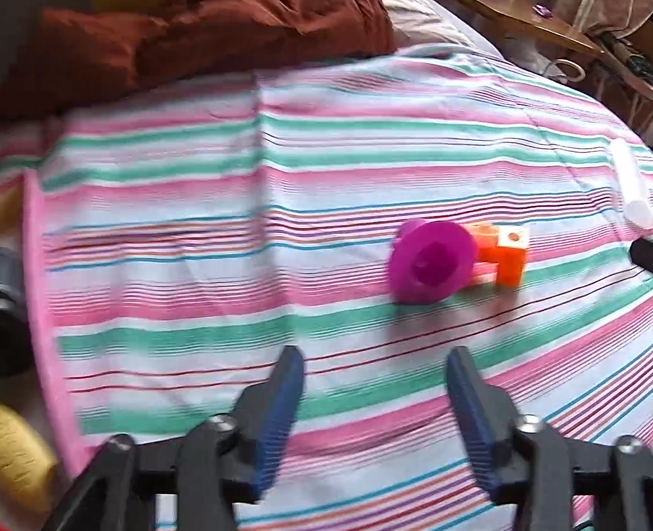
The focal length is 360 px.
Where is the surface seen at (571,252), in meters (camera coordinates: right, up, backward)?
(0.208, 0.011, -0.256)

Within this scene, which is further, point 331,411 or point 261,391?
point 331,411

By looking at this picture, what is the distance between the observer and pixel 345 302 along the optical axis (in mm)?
209

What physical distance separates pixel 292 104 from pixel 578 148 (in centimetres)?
35.2

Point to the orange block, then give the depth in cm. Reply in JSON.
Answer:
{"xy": [503, 253], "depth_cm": 20.6}

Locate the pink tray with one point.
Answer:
[40, 317]

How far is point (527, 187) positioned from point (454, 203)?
0.095 meters

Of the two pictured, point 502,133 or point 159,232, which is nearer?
point 159,232

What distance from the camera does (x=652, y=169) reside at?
0.385m

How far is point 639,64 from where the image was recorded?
0.918 meters

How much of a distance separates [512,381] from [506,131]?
27.8 cm

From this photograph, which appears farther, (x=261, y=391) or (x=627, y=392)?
(x=627, y=392)

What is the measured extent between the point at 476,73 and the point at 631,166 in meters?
0.245

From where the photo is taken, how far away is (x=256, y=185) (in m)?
0.248

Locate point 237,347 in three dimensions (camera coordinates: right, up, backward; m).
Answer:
(-0.048, -0.043, -0.185)

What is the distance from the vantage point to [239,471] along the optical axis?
0.068 metres

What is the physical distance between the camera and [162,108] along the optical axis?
0.943 feet

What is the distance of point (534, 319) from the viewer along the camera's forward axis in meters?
0.215

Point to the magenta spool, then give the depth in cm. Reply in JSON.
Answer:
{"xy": [429, 261], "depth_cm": 19.8}

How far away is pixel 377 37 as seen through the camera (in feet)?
1.270
